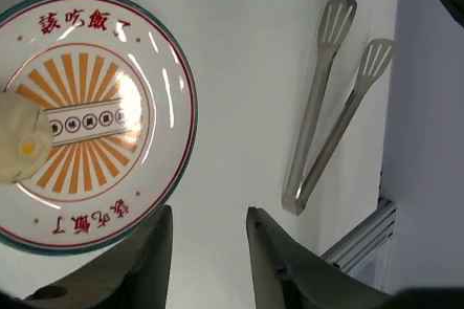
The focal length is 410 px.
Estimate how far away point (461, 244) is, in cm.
75.5
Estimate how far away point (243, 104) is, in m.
0.44
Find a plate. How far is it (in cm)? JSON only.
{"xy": [86, 53], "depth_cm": 30.2}
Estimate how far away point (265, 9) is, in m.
0.42
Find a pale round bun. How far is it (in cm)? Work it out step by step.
Pixel: (4, 132)
Opposite edges: (4, 92), (4, 182)
Size in pixels = 182 - 92 = 90 px
Real size: about 5.6 cm
Distance = focal length * real size / size in pixels = 410 * 5.6 / 90 = 25.5 cm
